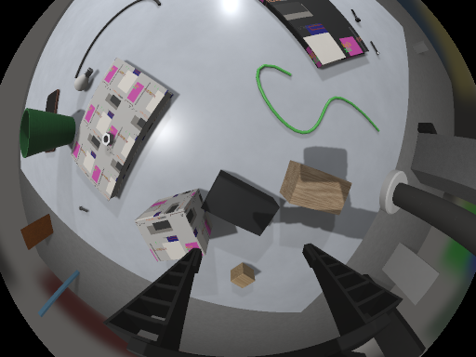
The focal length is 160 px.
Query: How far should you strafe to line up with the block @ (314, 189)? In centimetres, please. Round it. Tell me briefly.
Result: Close to 8 centimeters to the right.
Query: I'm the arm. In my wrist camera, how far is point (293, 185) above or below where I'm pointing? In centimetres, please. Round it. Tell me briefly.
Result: Should be 2 centimeters up.
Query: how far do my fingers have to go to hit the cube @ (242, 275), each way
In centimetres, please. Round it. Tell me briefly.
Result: It's 0 centimeters to the left, 13 centimeters down and 9 centimeters forward.
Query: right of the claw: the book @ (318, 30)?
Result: Yes.
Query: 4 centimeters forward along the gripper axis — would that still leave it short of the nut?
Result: Yes.
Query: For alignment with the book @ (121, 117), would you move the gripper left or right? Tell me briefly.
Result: Left, I think.
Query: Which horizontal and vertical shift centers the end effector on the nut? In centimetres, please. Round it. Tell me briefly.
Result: That's 19 centimeters to the left and 8 centimeters up.
